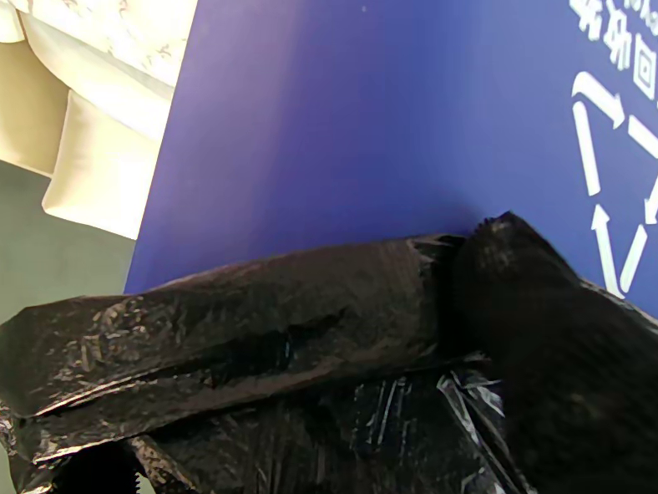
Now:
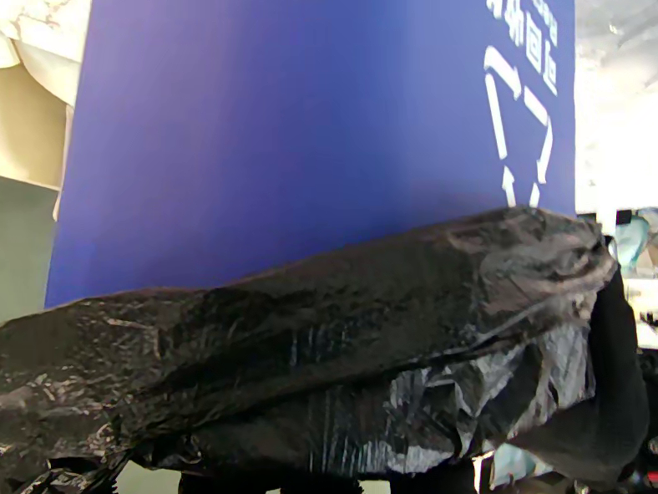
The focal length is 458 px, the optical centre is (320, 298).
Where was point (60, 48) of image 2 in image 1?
[73, 28]
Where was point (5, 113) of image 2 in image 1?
[2, 90]
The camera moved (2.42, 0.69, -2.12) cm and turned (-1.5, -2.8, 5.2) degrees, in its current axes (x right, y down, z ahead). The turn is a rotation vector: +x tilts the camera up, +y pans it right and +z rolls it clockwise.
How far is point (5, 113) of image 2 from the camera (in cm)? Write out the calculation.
In image 1: (2, 90)
Lens distortion: small
Corrected for the turn = (2, 90) rotated by (1.5, 2.8, -5.2) degrees = (13, 111)
Disparity in x = 13 − 5 = 8 px, too small to triangulate
Estimated depth ≈ 51.6 cm
